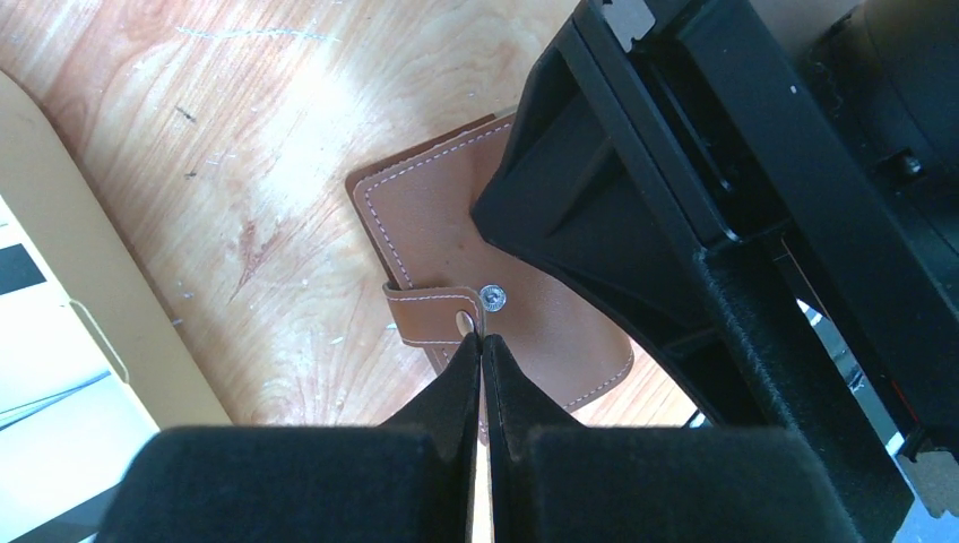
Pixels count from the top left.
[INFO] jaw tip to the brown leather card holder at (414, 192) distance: 2 inches
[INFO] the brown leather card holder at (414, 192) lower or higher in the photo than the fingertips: higher
